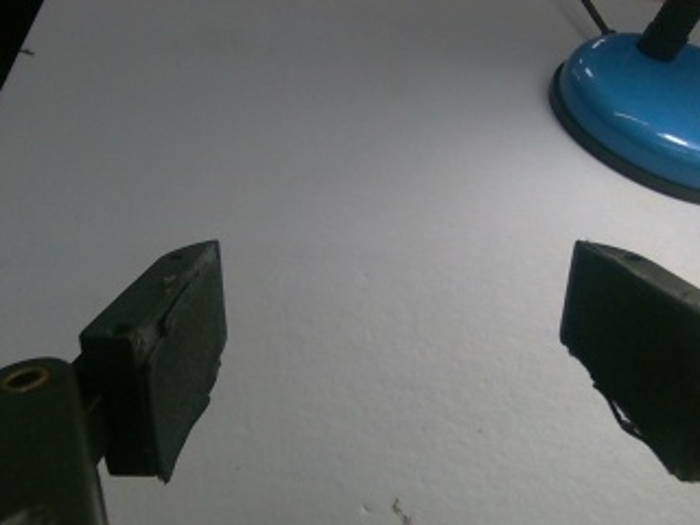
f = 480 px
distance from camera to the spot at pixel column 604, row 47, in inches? 11.5 in
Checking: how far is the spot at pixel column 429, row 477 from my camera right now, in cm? 14.4 cm
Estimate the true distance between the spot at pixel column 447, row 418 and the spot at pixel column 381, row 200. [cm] 10.2 cm
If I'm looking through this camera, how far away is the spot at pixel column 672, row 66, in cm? 28.7 cm
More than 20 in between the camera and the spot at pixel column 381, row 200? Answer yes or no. No
